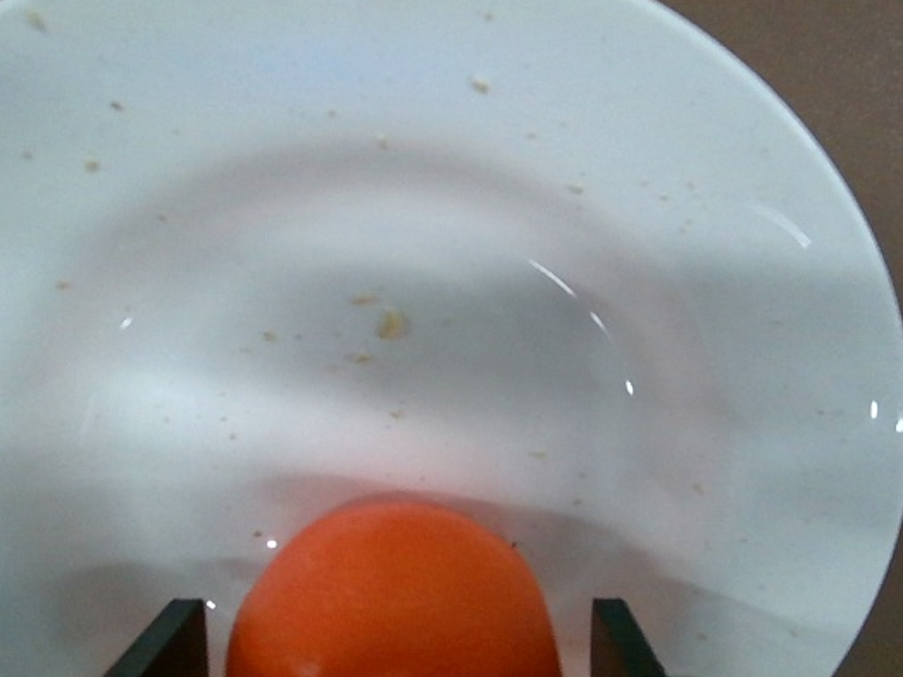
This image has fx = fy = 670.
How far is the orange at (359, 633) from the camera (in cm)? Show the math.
Actual span ≈ 6.6 cm
Edges: (231, 633), (554, 633)
Span in the image = 554 − 231 = 323 px
Depth = focal length × actual span ÷ span in the image = 670 × 6.6 ÷ 323 = 13.7 cm
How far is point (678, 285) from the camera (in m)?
0.14
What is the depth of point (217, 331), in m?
0.14
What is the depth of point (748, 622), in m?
0.15
